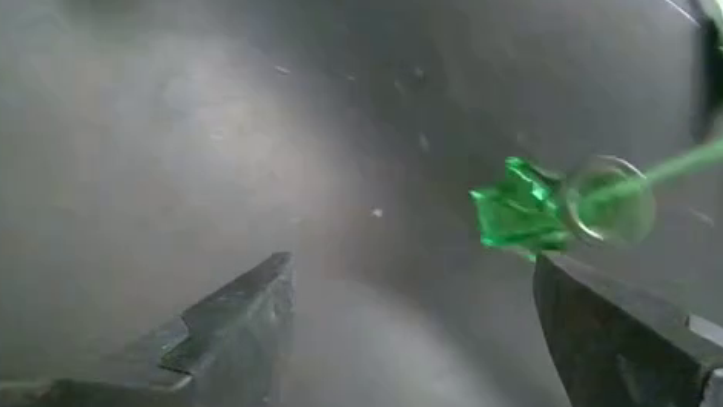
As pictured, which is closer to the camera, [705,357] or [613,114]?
[705,357]

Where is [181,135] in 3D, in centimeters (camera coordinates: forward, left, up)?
(33.4, 11.9, 4.5)

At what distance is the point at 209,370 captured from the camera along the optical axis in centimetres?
6.2

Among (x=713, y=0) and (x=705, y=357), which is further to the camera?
(x=713, y=0)

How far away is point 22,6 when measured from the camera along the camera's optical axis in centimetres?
34.4

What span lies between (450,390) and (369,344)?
5.9 centimetres

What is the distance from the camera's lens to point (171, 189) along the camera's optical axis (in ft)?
1.091

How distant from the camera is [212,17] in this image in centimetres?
33.7

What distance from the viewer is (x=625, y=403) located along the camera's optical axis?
0.244ft

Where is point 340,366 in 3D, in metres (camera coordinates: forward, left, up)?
(0.322, 0.013, -0.104)

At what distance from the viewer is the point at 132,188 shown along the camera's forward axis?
0.334m

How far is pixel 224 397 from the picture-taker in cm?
6.7

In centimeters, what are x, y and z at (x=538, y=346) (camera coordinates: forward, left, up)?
(31.7, -11.3, -9.1)

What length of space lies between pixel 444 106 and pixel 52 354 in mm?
302

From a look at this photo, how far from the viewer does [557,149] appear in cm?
32.2

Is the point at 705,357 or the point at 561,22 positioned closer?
the point at 705,357

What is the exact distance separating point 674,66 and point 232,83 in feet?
0.974

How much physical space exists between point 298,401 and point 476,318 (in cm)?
12.6

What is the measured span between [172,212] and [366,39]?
0.173 m

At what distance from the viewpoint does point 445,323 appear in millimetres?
320

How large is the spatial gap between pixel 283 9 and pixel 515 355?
275 millimetres
